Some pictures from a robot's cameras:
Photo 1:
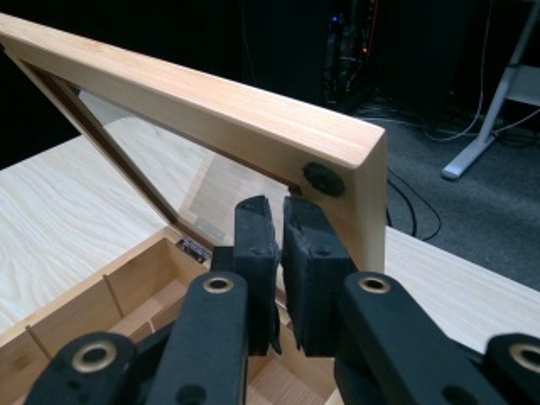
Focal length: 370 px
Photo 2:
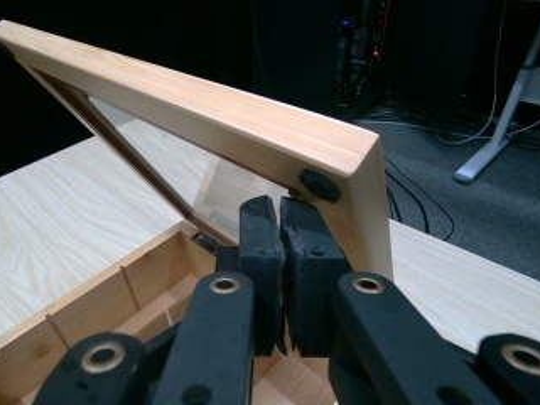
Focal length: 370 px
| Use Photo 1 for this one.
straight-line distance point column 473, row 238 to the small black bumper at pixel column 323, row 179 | 1.4 metres |
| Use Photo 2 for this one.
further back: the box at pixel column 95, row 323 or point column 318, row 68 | point column 318, row 68 |
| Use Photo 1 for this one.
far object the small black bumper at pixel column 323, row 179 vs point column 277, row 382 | point column 277, row 382 |
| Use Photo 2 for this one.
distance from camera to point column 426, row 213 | 1.5 metres |
